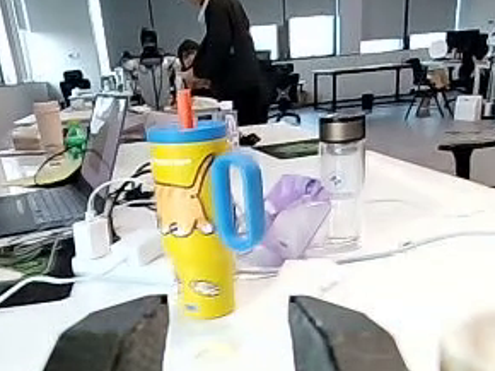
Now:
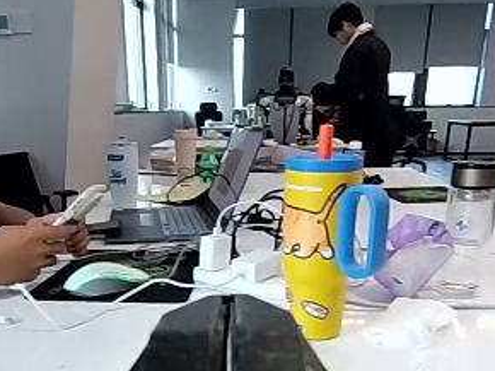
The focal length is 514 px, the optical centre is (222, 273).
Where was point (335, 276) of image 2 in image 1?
[219, 250]
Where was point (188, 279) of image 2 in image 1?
[68, 272]
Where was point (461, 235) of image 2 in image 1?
[336, 189]
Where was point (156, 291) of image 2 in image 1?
[32, 292]
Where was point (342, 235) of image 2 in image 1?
[218, 207]
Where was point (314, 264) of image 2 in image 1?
[196, 241]
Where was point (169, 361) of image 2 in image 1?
on the gripper
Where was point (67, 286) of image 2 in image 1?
out of view
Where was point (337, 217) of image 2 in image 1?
[210, 189]
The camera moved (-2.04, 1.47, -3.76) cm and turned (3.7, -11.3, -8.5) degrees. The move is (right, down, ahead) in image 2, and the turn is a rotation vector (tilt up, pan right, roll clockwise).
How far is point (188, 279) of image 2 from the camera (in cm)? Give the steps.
Match in image 1: (68, 272)
Lens distortion: small
With the camera's turn undone = (68, 272) rotated by (-3.7, 11.3, 8.5) degrees = (173, 290)
Disparity in x = 173 - 188 = -15 px
Pixels from centre = 173 - 222 = -49 px
Depth = (focal length * move right - pixels from centre * move ahead) / disparity = (514 * (-2.04) - (-49) * (-3.76)) / (-15) = (-1048.56 - 184.24) / (-15) = -1232.8 / (-15) = 82.2 cm
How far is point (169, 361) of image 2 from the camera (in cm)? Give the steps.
Match in image 1: it moves with the camera, so can't triangulate
Depth ≈ 6.8 cm
